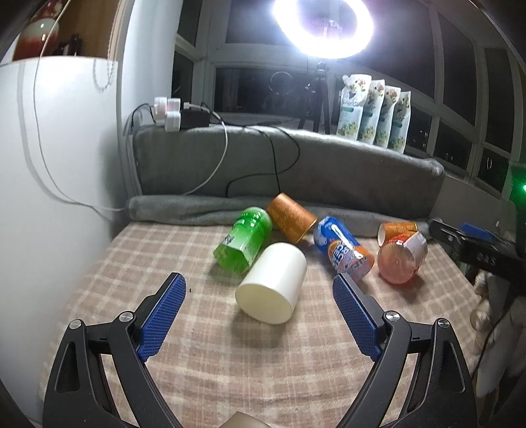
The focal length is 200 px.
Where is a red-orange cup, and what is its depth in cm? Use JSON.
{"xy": [401, 258], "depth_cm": 27.7}
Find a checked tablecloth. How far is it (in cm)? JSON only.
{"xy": [204, 345], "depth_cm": 20.3}
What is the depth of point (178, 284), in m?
0.102
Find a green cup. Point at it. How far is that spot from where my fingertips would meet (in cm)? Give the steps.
Where the fingertips would meet: at (258, 272), depth: about 13.1 cm
Green cup: at (244, 243), depth: about 30.2 cm
Forward = object depth - fingertip depth = 30.2 - 13.1 = 17.1 cm
Right of the fingertips: about -2.2 cm
Down from the fingertips: about 0.2 cm
Straight-line distance = sqrt(forward^2 + right^2 + down^2) = sqrt(17.1^2 + (-2.2)^2 + 0.2^2) = 17.2 cm
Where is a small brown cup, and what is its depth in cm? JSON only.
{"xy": [396, 229], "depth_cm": 36.8}
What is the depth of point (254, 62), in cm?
86.6
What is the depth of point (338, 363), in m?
0.186
